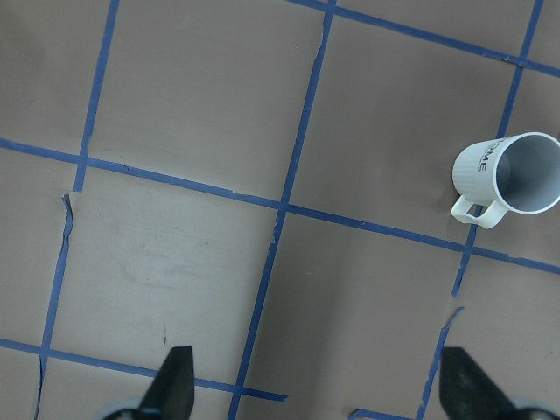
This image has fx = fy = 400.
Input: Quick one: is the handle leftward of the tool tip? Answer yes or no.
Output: No
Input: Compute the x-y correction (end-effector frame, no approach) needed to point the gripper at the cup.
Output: 26.3 cm to the right and 6.7 cm up
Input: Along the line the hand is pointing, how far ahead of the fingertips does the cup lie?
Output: Approximately 34.8 cm
